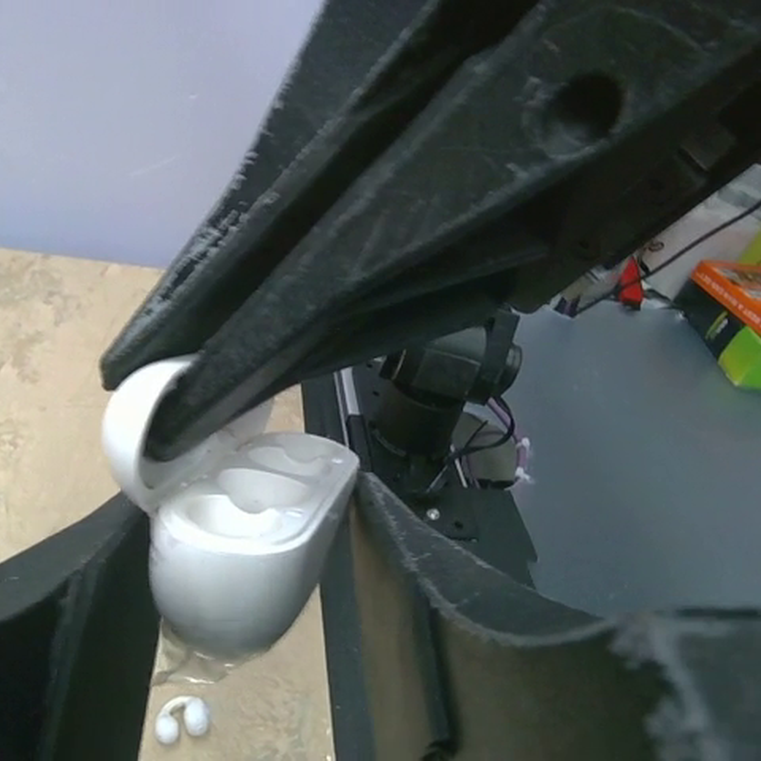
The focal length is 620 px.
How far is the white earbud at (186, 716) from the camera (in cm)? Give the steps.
True span ≈ 2.7 cm
Edges: (156, 725), (208, 711)
Span in pixels = √((208 − 156)² + (725 − 711)²) = 54 px
Distance from the camera = focal length × true span ÷ span in pixels = 620 × 2.7 ÷ 54 = 31.0 cm
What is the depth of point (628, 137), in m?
0.071
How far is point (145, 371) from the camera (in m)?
0.098
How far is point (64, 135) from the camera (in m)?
0.622
